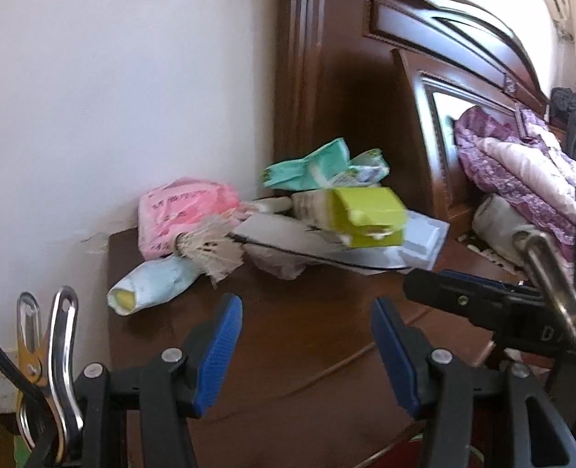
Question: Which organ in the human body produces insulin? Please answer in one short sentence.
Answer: Insulin is produced by the pancreas.

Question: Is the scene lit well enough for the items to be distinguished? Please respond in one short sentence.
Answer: Yes, the scene is lit well enough to distinguish the items.

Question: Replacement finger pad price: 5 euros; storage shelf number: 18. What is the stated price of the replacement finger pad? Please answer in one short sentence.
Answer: The replacement finger pad is priced at 5 euros.

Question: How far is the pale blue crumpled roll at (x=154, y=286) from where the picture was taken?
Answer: It's roughly 9.5 inches from the lens.

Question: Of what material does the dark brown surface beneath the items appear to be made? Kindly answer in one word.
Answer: Wood

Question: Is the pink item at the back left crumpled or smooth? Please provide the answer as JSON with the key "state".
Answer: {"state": "crumpled"}

